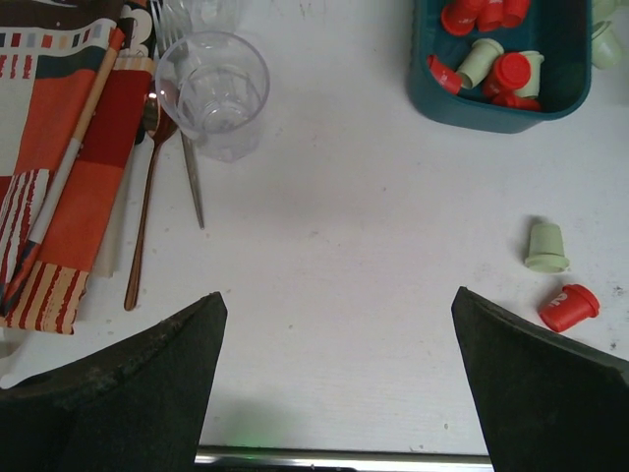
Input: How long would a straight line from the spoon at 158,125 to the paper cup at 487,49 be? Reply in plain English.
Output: ~32.7 centimeters
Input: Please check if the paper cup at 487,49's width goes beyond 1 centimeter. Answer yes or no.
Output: yes
